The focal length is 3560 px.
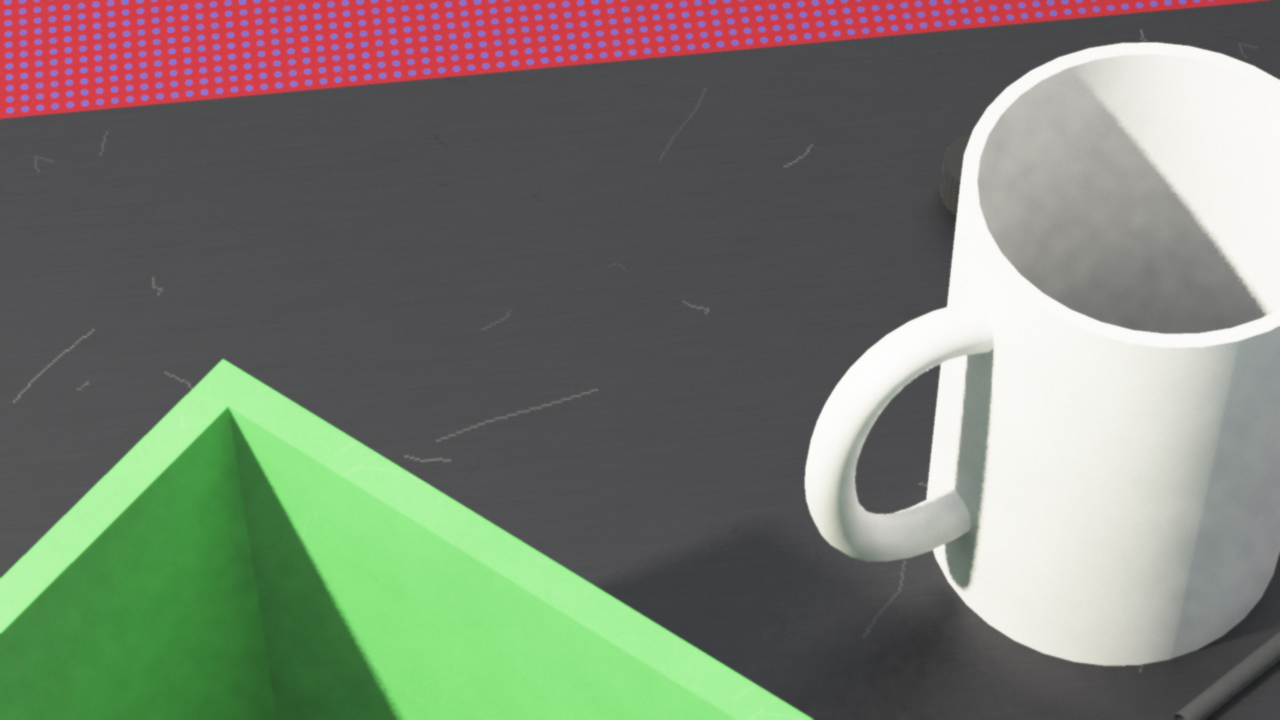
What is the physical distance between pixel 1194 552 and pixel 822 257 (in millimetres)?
136

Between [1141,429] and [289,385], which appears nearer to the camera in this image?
[1141,429]

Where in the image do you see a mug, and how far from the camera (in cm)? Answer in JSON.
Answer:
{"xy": [1076, 416], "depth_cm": 69.0}

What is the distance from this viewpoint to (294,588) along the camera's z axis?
2.237ft

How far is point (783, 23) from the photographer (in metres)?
2.11

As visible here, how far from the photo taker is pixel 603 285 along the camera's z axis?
2.680ft

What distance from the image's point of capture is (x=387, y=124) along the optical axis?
847mm

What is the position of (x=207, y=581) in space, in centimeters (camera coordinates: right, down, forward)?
(-8.2, 4.2, 67.4)

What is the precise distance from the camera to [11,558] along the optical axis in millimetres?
771

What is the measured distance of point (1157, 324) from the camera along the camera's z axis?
2.552 ft

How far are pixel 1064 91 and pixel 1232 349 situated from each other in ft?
0.24

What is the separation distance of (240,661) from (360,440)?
9.8 centimetres

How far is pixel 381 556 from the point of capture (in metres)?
0.65

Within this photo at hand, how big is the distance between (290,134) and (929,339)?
0.710ft

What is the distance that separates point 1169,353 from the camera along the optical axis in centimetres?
66.8

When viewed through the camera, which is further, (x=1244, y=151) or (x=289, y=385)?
(x=289, y=385)

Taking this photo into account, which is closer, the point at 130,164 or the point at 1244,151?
the point at 1244,151

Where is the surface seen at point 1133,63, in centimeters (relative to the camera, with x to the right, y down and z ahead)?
(9.9, -5.9, 71.4)
